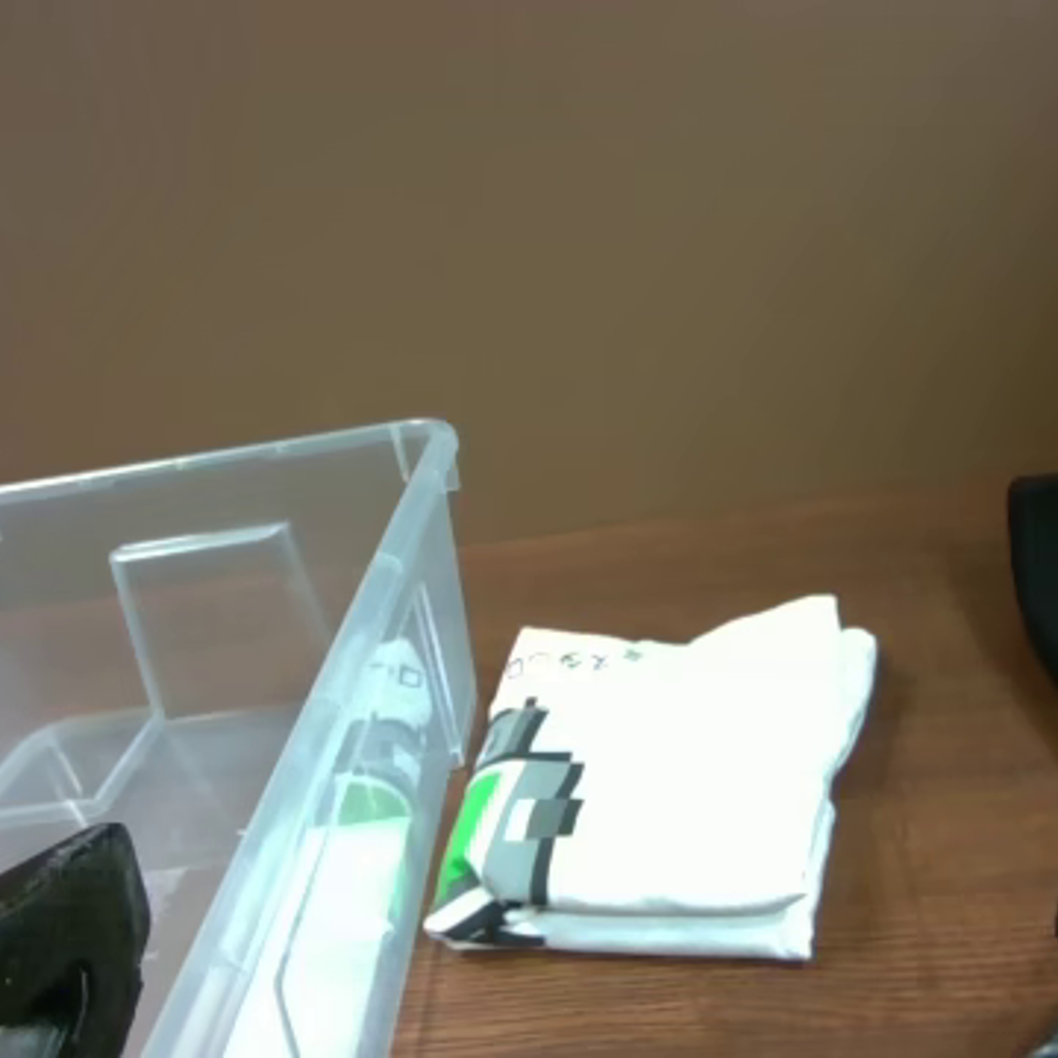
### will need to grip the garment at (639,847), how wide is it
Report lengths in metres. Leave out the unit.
0.133

